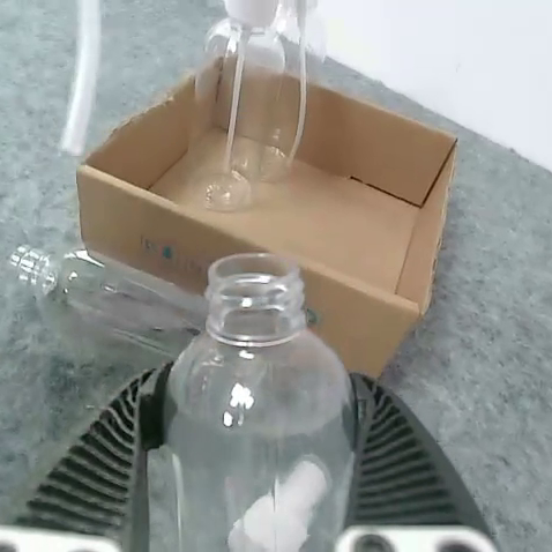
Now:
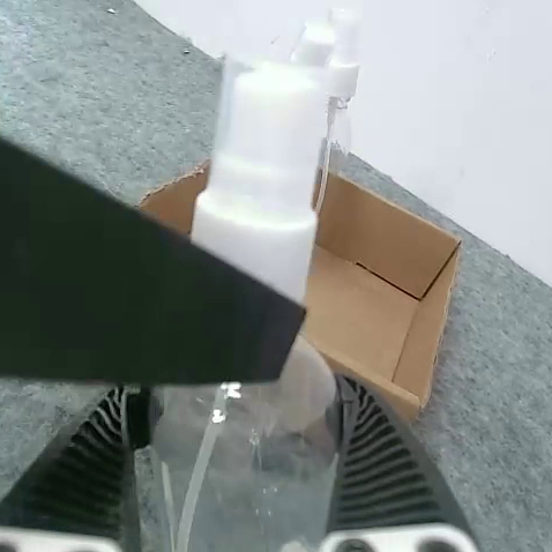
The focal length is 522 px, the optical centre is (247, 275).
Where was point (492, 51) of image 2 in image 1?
out of view
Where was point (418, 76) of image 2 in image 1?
out of view
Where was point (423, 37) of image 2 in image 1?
out of view
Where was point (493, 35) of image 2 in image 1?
out of view
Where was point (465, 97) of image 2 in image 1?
out of view
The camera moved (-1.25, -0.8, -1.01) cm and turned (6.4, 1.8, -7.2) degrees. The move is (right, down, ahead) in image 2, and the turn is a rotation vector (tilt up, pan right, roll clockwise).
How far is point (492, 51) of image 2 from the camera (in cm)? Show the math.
In image 1: out of view, so can't triangulate
Depth by eye ≈ 36.3 cm
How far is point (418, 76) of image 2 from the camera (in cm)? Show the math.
In image 1: out of view, so can't triangulate
Depth by eye ≈ 39.3 cm
